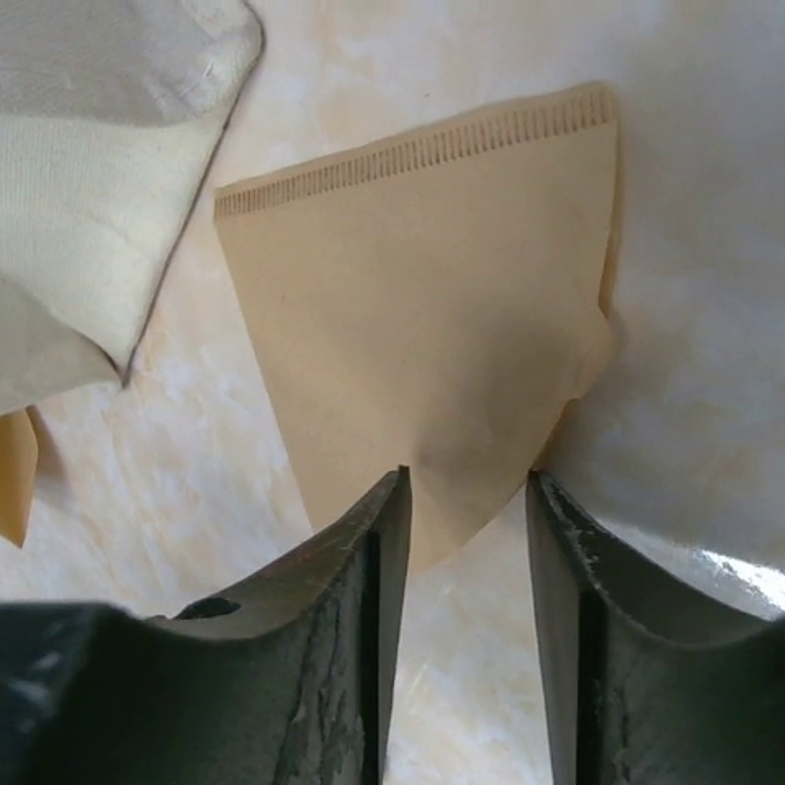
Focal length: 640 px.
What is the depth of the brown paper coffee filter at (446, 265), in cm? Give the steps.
Actual size ≈ 8.4 cm
Edge pixels: (406, 133), (515, 490)
Size in pixels = √((515 - 406)² + (490 - 133)²) = 373 px
Depth = focal length · actual size / size in pixels = 640 · 8.4 / 373 = 14.4 cm
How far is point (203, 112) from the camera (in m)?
0.152
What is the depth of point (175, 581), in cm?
27.1
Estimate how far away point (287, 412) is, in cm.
19.0
